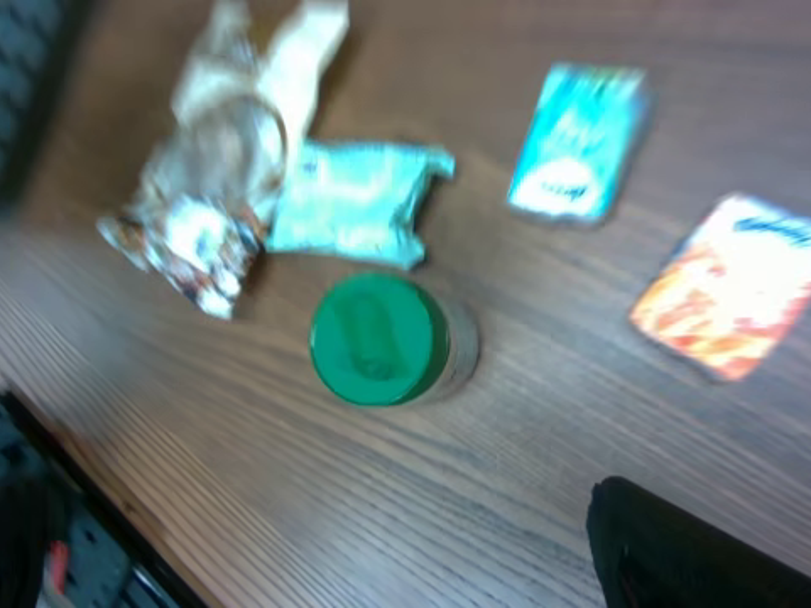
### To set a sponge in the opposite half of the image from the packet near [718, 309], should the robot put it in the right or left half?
Left

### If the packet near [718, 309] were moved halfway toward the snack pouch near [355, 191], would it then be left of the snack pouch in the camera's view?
No

